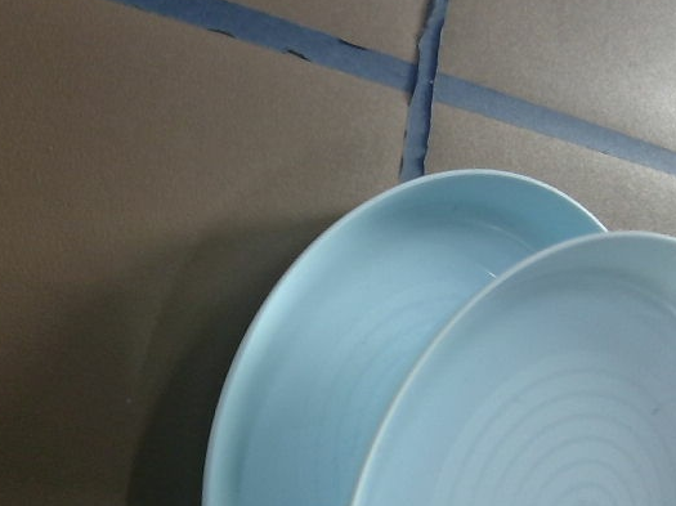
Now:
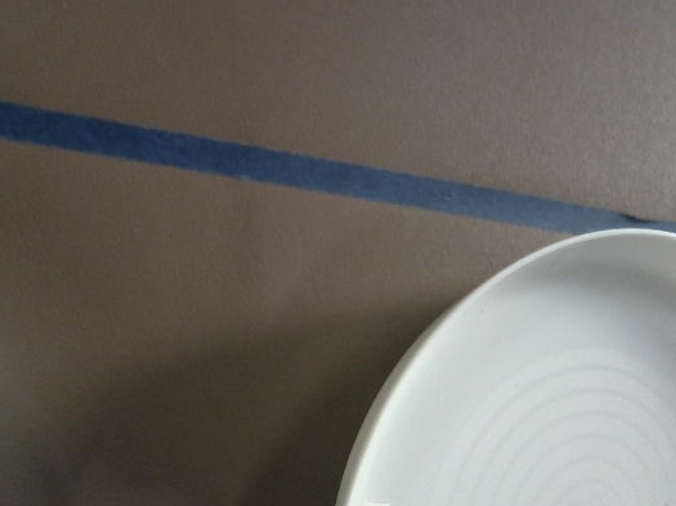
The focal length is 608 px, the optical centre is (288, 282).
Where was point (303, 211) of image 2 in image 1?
out of view
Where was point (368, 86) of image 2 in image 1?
out of view
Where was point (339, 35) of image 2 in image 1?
out of view
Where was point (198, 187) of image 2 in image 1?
out of view
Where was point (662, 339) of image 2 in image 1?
out of view
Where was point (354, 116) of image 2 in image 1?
out of view
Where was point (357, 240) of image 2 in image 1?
out of view
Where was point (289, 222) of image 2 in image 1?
out of view
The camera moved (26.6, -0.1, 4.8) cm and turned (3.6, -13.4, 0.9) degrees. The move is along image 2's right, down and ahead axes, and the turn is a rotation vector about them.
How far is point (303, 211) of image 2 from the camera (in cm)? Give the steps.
Same point in image 1: out of view, so can't triangulate
Estimated depth ≈ 17.4 cm
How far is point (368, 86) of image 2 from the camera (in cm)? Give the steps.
Same point in image 1: out of view, so can't triangulate
Estimated depth ≈ 17.9 cm
